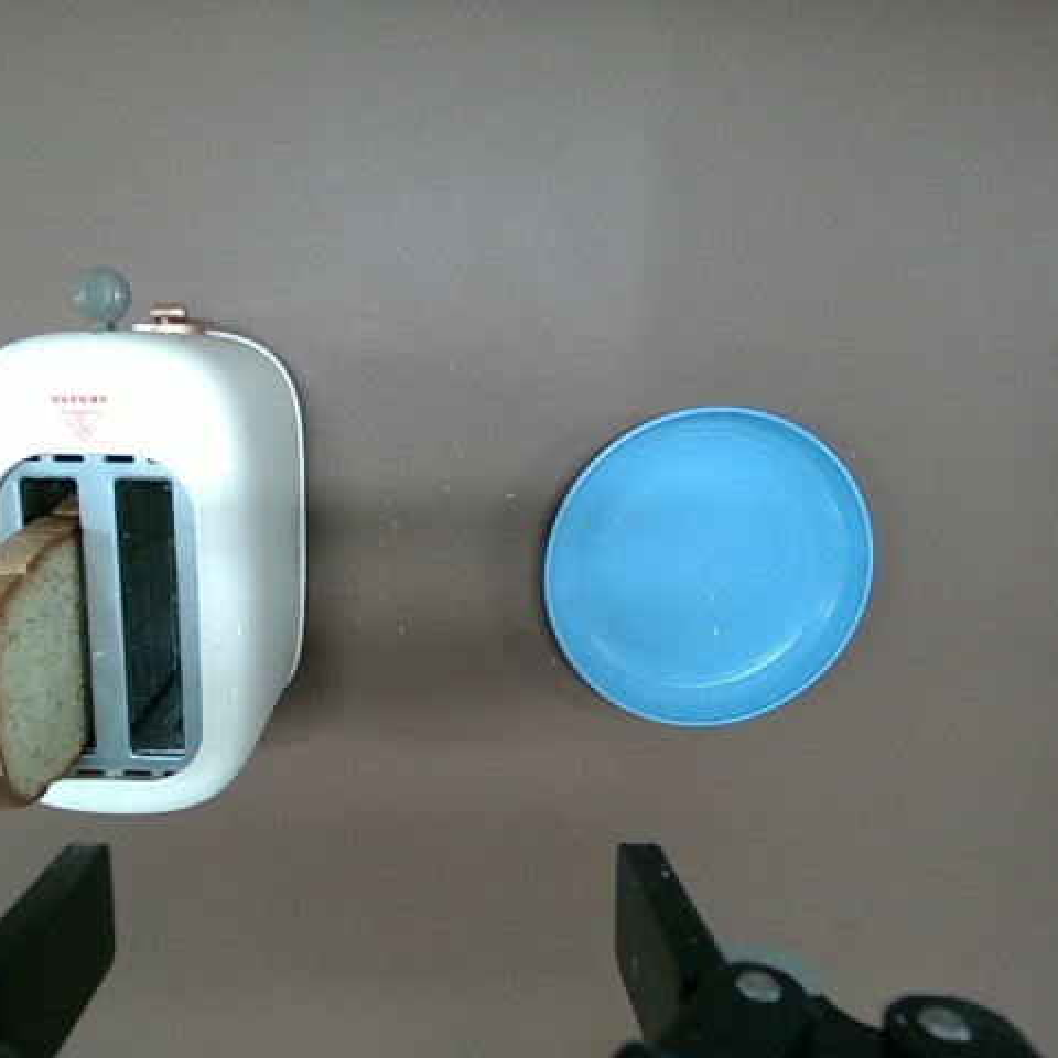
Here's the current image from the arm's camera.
In reality, the blue plate at <706, 565> is 0.20 m wide.
Out of the blue plate at <706, 565> and the white toaster at <241, 532>, the one further from the camera is the blue plate.
